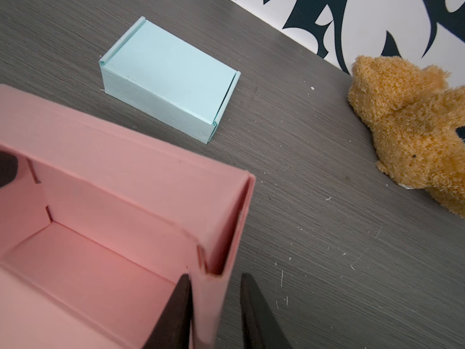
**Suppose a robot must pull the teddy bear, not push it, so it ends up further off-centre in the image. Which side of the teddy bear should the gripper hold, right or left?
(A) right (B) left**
(A)

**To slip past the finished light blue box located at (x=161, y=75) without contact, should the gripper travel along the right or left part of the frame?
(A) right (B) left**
(A)

